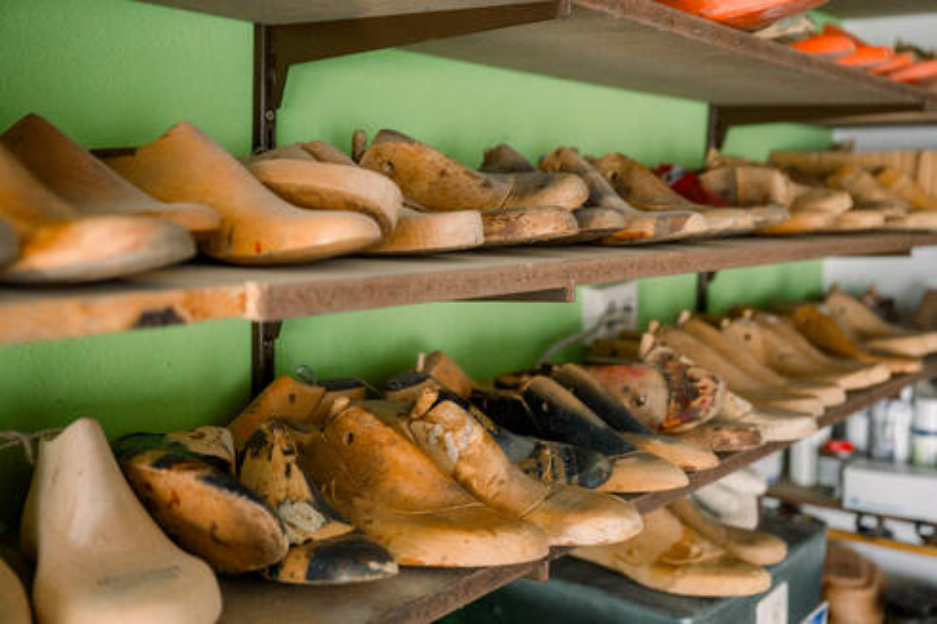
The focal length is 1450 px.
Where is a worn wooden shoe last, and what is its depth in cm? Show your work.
Location: (240, 204)
Endpoints: (107, 158), (358, 250)
Span in pixels = sqrt((358 - 107)**2 + (250 - 158)**2) = 267 px
True span ~ 23.0 cm
Depth = focal length * true span / span in pixels = 1450 * 23.0 / 267 = 124.9 cm
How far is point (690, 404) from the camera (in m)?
1.83
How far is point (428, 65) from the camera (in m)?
1.81
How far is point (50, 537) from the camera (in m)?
1.22
